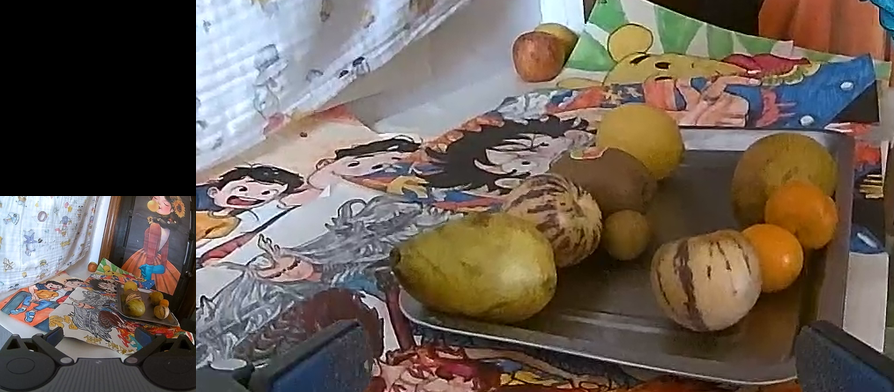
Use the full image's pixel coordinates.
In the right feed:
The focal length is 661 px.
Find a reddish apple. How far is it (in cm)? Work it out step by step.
Pixel: (537, 54)
Endpoints: (512, 56), (566, 56)
Apparent size = 566 - 512 = 54 px
Real size: about 6.4 cm
Depth = focal length * real size / apparent size = 661 * 6.4 / 54 = 78.3 cm
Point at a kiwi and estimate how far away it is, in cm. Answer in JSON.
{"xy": [607, 178], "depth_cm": 36.6}
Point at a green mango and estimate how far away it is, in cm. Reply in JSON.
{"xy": [477, 266], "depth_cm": 27.9}
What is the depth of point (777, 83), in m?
0.554
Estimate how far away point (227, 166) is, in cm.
51.0
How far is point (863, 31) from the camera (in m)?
0.892
